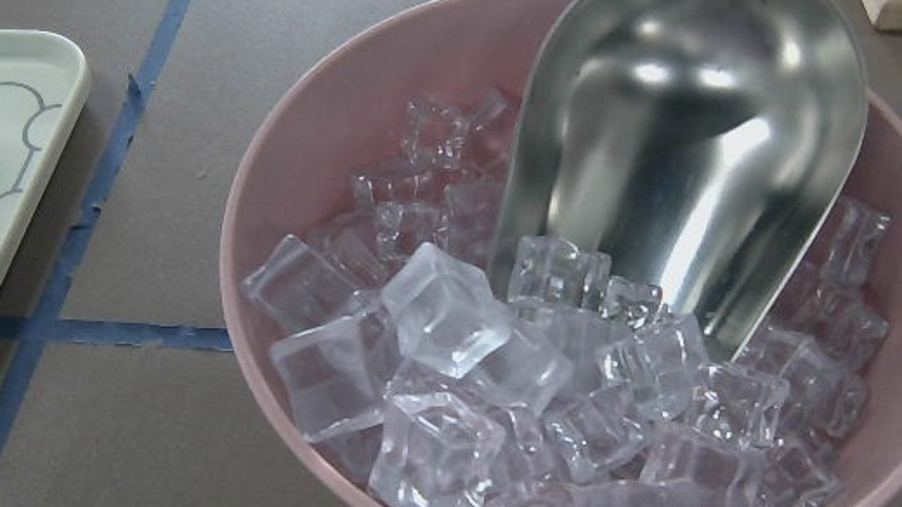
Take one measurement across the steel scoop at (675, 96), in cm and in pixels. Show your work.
Physical size: about 9.8 cm
Endpoints: (540, 56), (857, 150)
Apparent size = sqrt((857 - 540)^2 + (150 - 56)^2) = 331 px
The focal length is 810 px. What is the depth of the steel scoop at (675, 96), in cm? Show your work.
Distance from the camera = focal length * physical size / apparent size = 810 * 9.8 / 331 = 24.0 cm
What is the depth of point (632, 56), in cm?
24.1
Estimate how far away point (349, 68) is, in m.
0.261
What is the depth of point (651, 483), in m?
0.218
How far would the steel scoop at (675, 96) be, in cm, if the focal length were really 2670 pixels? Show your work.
Distance from the camera = focal length * physical size / apparent size = 2670 * 9.8 / 331 = 79.1 cm
